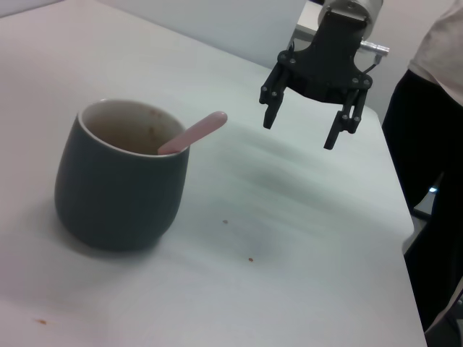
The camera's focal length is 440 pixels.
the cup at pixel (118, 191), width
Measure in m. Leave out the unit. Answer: 0.085
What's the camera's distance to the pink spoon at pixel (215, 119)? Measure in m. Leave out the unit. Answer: 0.270
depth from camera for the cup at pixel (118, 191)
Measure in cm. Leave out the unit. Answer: 28.1
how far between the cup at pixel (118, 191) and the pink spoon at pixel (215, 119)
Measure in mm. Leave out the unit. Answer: 78
